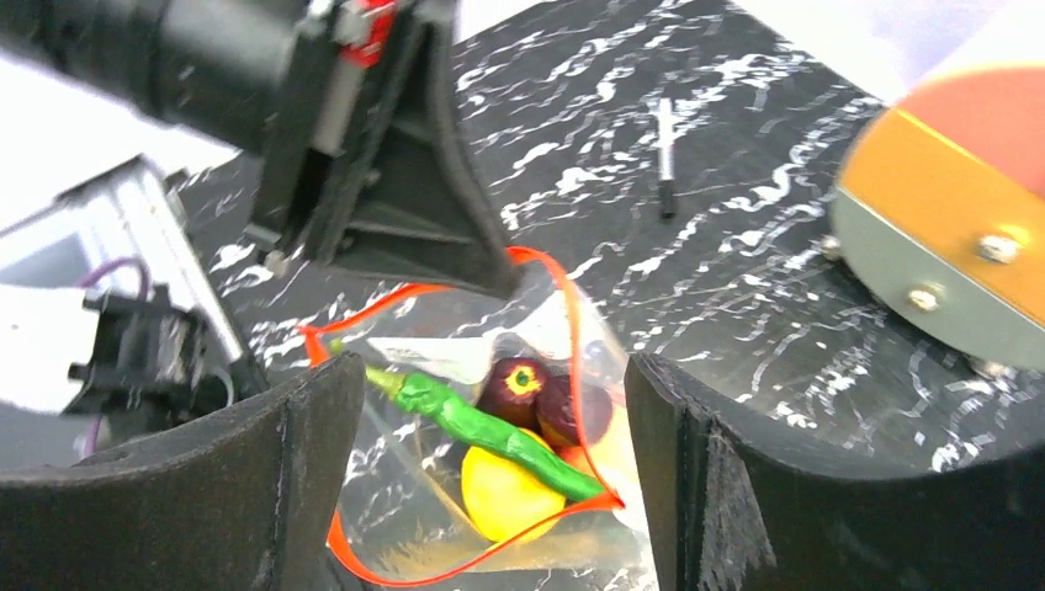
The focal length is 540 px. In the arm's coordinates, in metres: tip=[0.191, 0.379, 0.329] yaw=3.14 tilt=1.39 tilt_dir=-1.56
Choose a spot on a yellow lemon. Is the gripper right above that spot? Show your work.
Yellow lemon: pixel (510, 493)
Going straight down, the gripper lands at: (526, 494)
Offset right in the picture ≈ -0.010 m
Offset up in the picture ≈ 0.001 m
Picture right, in the arm's axes = (cos(yaw), sin(yaw)) = (cos(3.14), sin(3.14)) = (-1.000, 0.002)
Picture up, in the arm's axes = (-sin(yaw), cos(yaw)) = (-0.002, -1.000)
Move = offset right × picture right + offset up × picture up = -0.010 × (-1.000, 0.002) + 0.001 × (-0.002, -1.000) = (0.010, -0.001) m
Target = tip + move = (0.191, 0.379) + (0.010, -0.001) = (0.201, 0.378) m
Distance to move = √(0.010² + (-0.001)²) = 0.010 m
Lined up (within 0.02 m)? 0.010 < 0.02, so yes
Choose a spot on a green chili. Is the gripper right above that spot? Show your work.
Green chili: pixel (494, 426)
Going straight down, the gripper lands at: (526, 494)
Offset right in the picture ≈ -0.017 m
Offset up in the picture ≈ 0.035 m
Picture right, in the arm's axes = (cos(yaw), sin(yaw)) = (cos(3.14), sin(3.14)) = (-1.000, 0.002)
Picture up, in the arm's axes = (-sin(yaw), cos(yaw)) = (-0.002, -1.000)
Move = offset right × picture right + offset up × picture up = -0.017 × (-1.000, 0.002) + 0.035 × (-0.002, -1.000) = (0.017, -0.035) m
Target = tip + move = (0.191, 0.379) + (0.017, -0.035) = (0.208, 0.344) m
Distance to move = √(0.017² + (-0.035)²) = 0.039 m
Lined up (within 0.02 m)? 0.039 ≥ 0.02, so no
